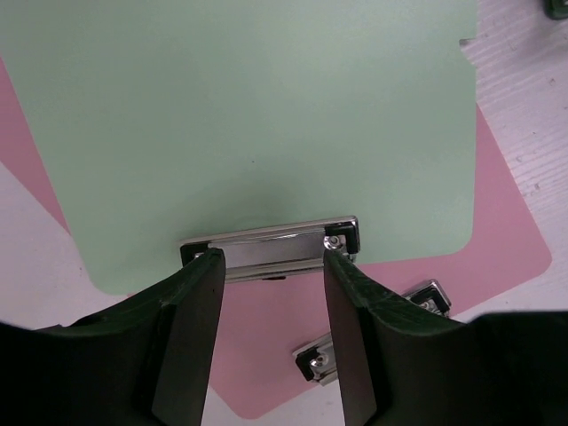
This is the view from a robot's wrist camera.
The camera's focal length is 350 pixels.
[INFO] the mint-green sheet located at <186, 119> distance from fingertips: 81mm
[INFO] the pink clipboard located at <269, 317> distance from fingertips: 74mm
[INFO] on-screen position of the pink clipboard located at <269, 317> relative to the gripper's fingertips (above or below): below
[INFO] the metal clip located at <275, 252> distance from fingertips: 44mm
